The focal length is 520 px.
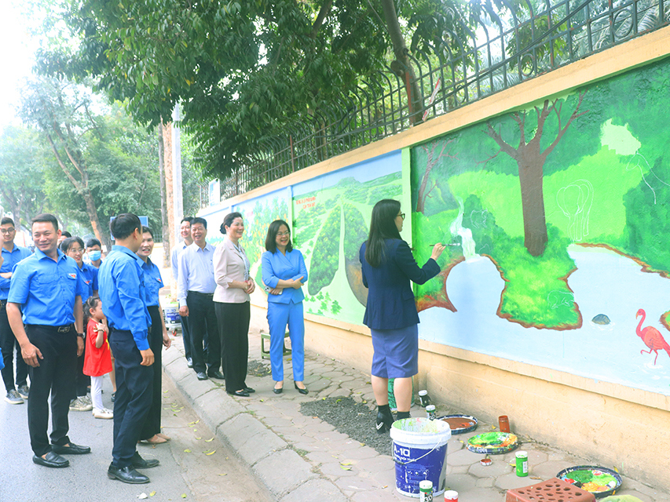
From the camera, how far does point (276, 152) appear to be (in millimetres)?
9100

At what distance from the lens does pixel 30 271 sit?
14.1ft

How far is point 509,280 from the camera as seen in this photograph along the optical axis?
4103mm

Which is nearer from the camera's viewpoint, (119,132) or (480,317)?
(480,317)

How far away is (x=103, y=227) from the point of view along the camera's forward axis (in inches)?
1157

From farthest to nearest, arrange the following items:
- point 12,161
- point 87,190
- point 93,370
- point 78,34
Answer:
point 12,161, point 87,190, point 78,34, point 93,370

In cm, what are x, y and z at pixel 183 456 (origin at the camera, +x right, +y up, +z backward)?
(-130, -177, -445)

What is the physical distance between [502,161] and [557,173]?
1.83ft

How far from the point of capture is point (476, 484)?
3326 millimetres

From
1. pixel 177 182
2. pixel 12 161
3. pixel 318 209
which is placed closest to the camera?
pixel 318 209

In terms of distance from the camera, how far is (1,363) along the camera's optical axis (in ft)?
7.81

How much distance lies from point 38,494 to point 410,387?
280 centimetres

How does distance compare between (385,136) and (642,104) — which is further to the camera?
(385,136)

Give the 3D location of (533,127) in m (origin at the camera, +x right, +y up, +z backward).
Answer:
(1.50, 0.93, -3.88)

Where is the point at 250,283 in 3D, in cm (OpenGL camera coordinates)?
(-95, -36, -578)

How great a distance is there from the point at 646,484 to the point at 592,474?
30cm

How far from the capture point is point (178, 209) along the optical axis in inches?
531

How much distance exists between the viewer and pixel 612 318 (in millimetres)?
3330

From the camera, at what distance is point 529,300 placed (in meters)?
3.94

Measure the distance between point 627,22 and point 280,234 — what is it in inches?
143

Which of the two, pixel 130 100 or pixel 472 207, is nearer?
pixel 472 207

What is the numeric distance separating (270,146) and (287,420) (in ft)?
18.7

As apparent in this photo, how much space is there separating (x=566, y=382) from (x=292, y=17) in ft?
20.8
